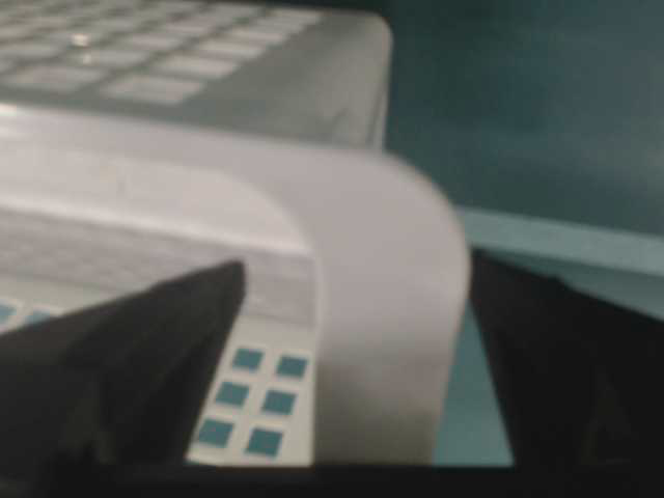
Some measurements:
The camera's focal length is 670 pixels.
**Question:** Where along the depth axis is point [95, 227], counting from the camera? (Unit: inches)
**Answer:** Point [95, 227] has a depth from the camera of 9 inches.

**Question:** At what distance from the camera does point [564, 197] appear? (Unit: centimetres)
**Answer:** Point [564, 197] is at a depth of 19 centimetres.

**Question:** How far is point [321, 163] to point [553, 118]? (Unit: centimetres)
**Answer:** distance from point [321, 163] to point [553, 118] is roughly 12 centimetres

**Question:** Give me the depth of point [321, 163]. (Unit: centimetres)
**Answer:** The distance between the lens and point [321, 163] is 7 centimetres.

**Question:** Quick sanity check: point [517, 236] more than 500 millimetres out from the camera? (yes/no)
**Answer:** no

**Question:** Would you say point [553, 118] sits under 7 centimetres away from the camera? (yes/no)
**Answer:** no

